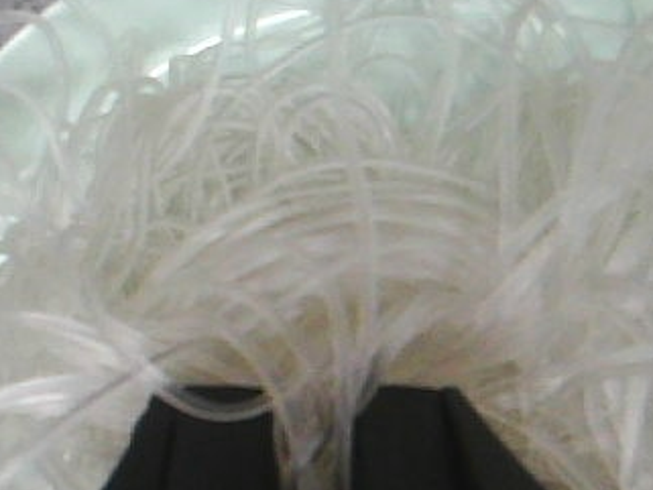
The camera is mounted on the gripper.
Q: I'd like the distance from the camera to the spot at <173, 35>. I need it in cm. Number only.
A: 17.5
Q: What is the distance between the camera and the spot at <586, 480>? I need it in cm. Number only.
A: 12.9
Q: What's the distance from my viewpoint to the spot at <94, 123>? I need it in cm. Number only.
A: 16.8
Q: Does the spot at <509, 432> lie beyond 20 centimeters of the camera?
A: no
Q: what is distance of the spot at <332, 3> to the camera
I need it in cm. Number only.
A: 16.8
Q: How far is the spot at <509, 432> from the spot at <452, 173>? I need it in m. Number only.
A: 0.036
